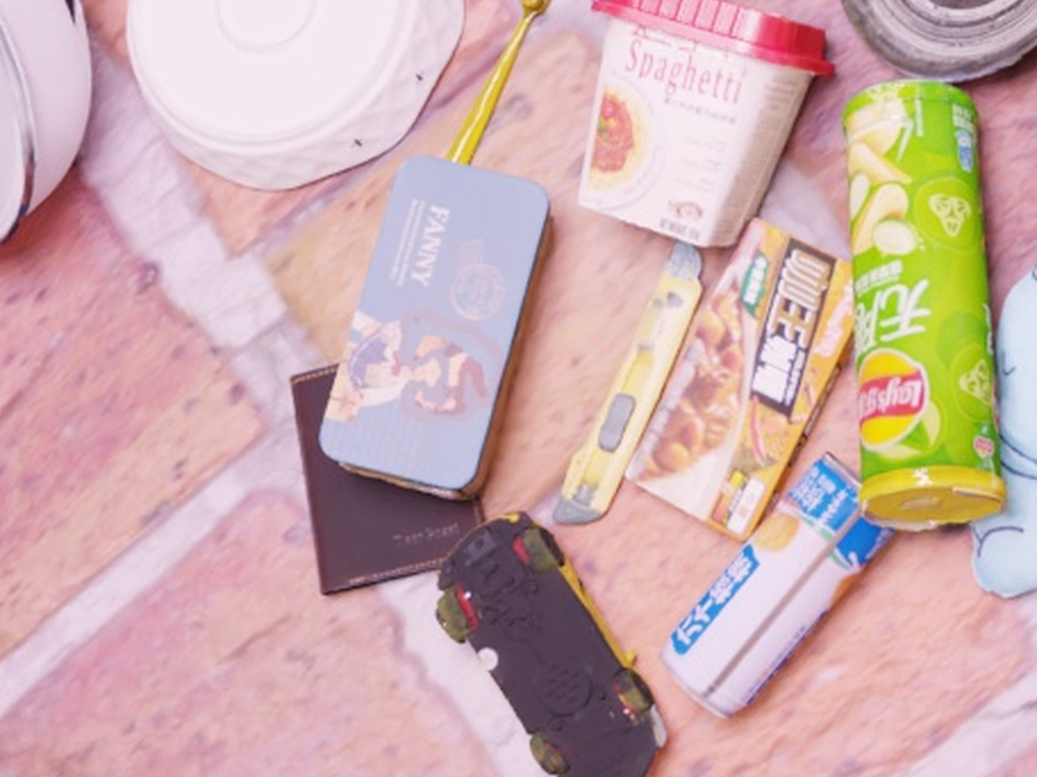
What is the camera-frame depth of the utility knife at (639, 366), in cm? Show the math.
Edge pixels: (700, 252), (568, 525)
Real size parallel to the image plane ≈ 16.2 cm
Apparent size = √((700 − 568)² + (525 − 252)²) = 303 px
Focal length ≈ 2090 px
Distance from the camera = focal length × real size ÷ apparent size = 2090 × 16.2 ÷ 303 = 111.7 cm
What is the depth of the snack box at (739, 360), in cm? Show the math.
Edge pixels: (817, 248), (684, 514)
Real size parallel to the image plane ≈ 15.5 cm
Apparent size = √((817 − 684)² + (514 − 248)²) = 297 px
Distance from the camera = focal length × real size ÷ apparent size = 2090 × 15.5 ÷ 297 = 109.1 cm
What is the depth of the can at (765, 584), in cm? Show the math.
Edge pixels: (857, 484), (685, 690)
Real size parallel to the image plane ≈ 13.5 cm
Apparent size = √((857 − 685)² + (690 − 484)²) = 268 px
Distance from the camera = focal length × real size ÷ apparent size = 2090 × 13.5 ÷ 268 = 105.3 cm
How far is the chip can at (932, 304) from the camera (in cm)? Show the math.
Edge pixels: (912, 79), (935, 525)
Real size parallel to the image plane ≈ 22.2 cm
Apparent size = √((935 − 912)² + (525 − 79)²) = 447 px
Distance from the camera = focal length × real size ÷ apparent size = 2090 × 22.2 ÷ 447 = 103.8 cm
